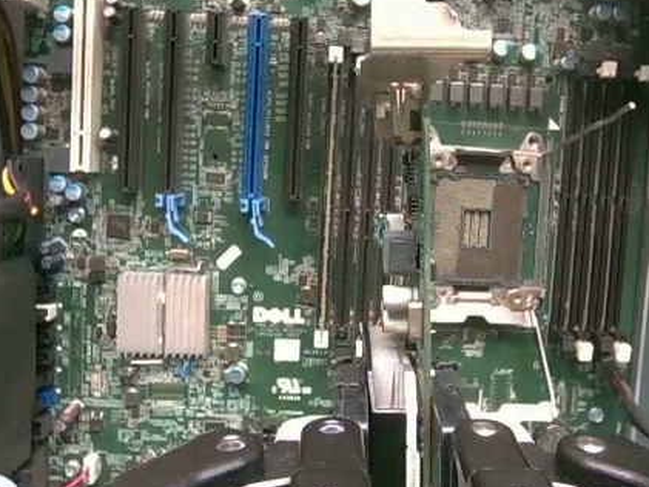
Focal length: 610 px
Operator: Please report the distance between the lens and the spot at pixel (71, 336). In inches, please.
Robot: 12.5in
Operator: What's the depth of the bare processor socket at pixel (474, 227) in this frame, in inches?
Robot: 12.3in
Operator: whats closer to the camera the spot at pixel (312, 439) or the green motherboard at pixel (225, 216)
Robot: The spot at pixel (312, 439)
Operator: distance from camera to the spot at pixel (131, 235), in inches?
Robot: 12.3in
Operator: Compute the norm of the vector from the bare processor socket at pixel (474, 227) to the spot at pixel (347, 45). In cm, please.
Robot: 11.3cm
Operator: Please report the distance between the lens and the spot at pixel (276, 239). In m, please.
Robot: 0.313m
